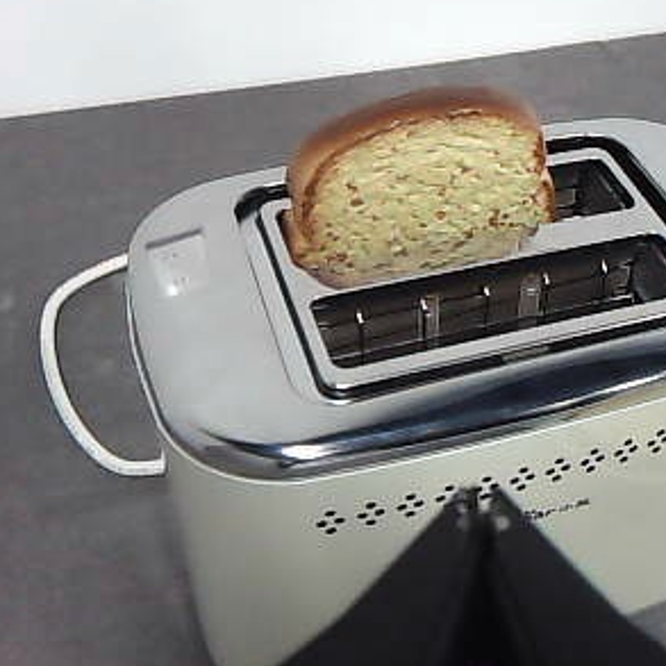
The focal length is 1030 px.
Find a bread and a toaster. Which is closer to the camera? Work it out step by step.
Bread: at (430, 178), depth ≈ 38.9 cm
Toaster: at (603, 376), depth ≈ 34.3 cm
Depths: 34.3 < 38.9
Closer to the camera: toaster
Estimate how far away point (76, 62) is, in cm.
74.7
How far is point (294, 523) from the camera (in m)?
0.34
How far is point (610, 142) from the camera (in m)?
0.45
